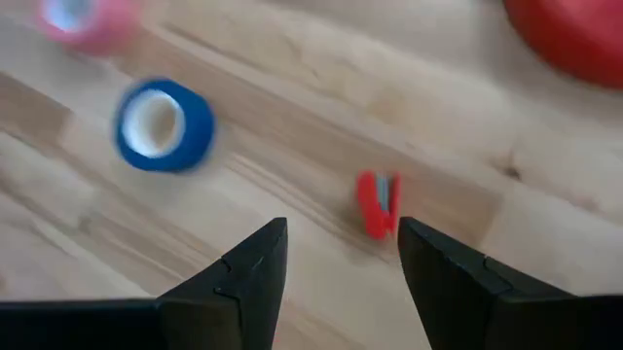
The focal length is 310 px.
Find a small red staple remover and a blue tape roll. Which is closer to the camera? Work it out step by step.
Small red staple remover: pixel (377, 185), depth ≈ 19.5 cm
Blue tape roll: pixel (165, 126), depth ≈ 22.9 cm
Depths: 19.5 < 22.9
Closer: small red staple remover
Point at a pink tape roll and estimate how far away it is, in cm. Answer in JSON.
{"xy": [90, 24], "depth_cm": 22.0}
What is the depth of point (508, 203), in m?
0.188
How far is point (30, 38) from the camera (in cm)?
26.2
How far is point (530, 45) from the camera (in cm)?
19.1
